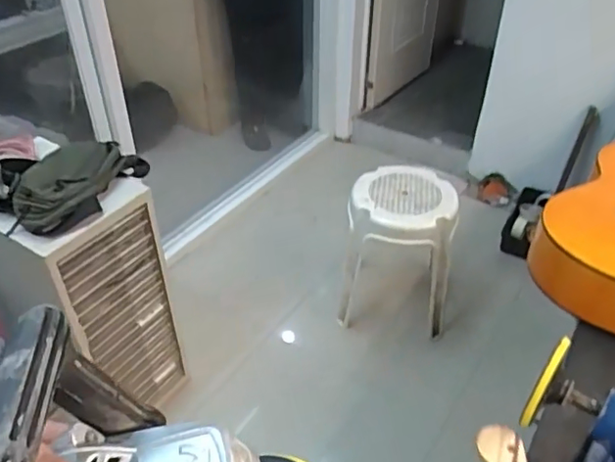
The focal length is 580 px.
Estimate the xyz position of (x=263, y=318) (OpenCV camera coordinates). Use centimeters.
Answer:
(-15.1, 30.5, 200.7)

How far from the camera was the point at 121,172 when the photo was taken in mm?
1349

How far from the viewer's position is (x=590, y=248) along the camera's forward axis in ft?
3.068

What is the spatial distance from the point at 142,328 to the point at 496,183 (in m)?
1.748

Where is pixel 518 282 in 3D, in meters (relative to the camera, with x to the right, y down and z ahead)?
(0.716, 0.174, 1.959)

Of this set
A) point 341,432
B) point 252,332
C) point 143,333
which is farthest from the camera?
point 252,332

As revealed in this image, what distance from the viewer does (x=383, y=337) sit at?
6.334 feet

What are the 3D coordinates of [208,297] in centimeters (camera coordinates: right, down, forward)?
(-35.5, 23.6, 206.4)

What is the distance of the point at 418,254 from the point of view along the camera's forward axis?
6.680ft

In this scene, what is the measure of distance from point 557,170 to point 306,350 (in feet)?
4.234

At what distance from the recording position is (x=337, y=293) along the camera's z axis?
2081 mm

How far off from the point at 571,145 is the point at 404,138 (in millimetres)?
759

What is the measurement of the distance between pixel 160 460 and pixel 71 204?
98.3 centimetres

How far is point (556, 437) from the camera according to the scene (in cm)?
76.9

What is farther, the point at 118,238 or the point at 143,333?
the point at 143,333

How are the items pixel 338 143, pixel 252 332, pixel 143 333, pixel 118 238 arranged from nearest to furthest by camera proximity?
pixel 118 238 < pixel 143 333 < pixel 252 332 < pixel 338 143

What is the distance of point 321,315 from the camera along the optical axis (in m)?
2.011

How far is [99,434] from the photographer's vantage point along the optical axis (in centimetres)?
33.7

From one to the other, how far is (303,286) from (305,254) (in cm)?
17.1

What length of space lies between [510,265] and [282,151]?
4.218 feet

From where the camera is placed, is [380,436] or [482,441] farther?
[380,436]

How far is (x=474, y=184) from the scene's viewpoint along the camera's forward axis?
2.634 m
